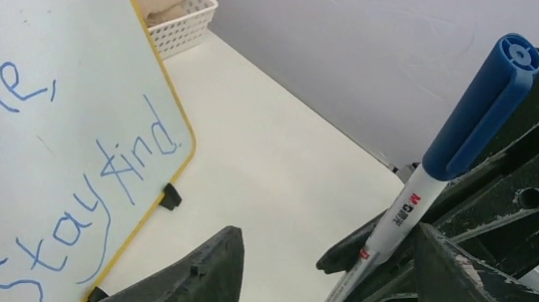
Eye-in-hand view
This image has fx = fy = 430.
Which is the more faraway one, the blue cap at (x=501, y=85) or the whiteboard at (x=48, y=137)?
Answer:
whiteboard
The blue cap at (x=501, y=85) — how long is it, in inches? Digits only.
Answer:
1.6
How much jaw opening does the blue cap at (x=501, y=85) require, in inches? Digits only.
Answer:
0.4
